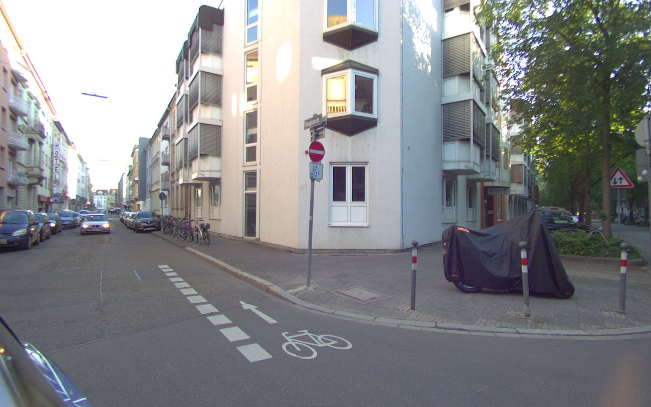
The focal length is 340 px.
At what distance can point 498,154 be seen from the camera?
2062 centimetres

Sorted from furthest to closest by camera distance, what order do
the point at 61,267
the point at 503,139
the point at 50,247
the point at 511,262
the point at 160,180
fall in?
the point at 160,180 → the point at 503,139 → the point at 50,247 → the point at 61,267 → the point at 511,262

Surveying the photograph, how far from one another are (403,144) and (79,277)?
9.83 metres

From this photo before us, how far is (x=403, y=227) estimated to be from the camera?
11.3 metres

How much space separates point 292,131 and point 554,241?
843cm

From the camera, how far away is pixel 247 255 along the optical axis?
11462 mm

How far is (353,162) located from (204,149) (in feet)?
35.0

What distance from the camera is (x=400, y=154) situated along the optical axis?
11304 millimetres

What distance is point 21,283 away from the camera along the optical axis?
283 inches

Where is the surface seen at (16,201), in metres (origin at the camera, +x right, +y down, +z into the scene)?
(-26.18, -0.03, 29.17)

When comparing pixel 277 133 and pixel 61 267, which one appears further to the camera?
pixel 277 133

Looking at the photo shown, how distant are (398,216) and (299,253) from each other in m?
3.50

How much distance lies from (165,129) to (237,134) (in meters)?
22.2

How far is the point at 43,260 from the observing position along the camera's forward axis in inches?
429

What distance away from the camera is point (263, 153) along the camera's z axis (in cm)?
1402

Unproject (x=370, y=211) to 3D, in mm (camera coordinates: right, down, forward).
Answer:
(1675, 311, 11287)

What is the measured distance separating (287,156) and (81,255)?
7999 mm

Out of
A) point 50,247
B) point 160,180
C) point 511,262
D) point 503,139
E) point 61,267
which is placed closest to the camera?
point 511,262

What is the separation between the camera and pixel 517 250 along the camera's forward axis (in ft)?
19.6

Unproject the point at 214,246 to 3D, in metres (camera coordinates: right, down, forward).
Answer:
(-4.75, 1.91, 15.23)

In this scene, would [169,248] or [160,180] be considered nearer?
[169,248]

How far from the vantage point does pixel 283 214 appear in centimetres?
1225

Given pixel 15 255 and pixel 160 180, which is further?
pixel 160 180
